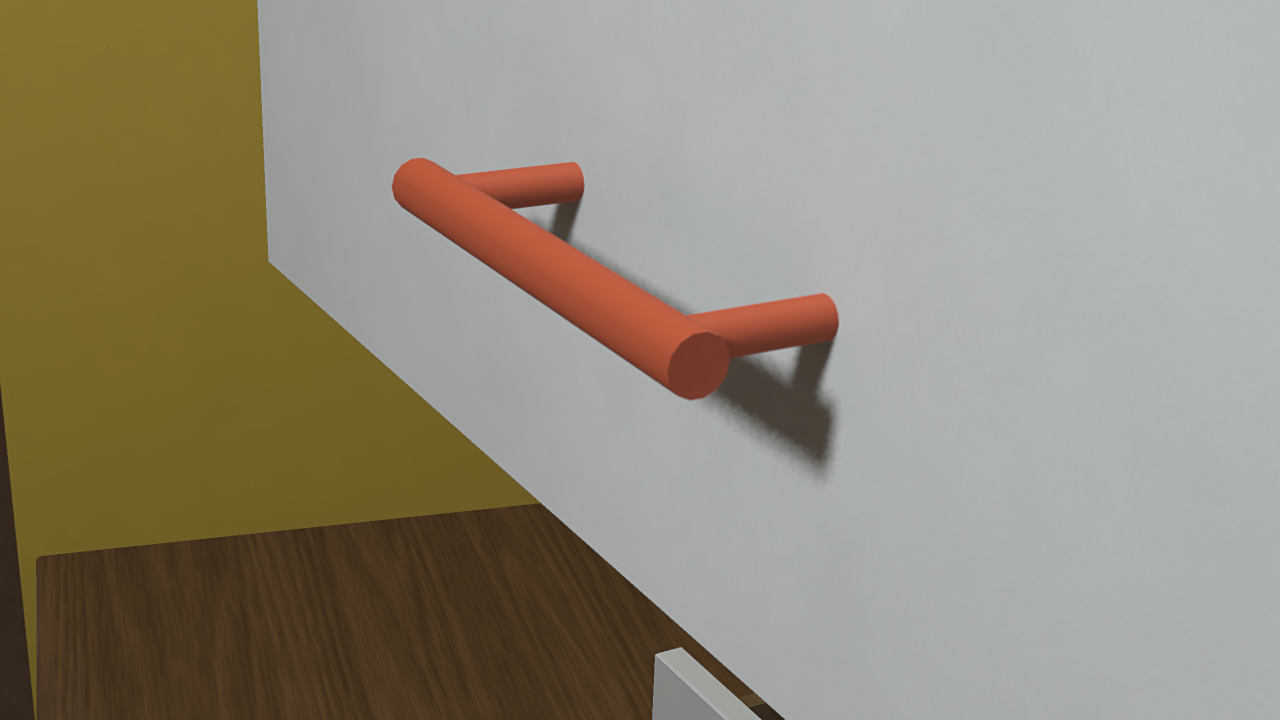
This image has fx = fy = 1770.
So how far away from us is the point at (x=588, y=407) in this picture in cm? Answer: Approximately 36.7 cm.
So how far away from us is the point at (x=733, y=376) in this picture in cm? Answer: Estimated at 31.5 cm.
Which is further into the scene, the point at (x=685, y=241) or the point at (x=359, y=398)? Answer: The point at (x=359, y=398) sits farther back.
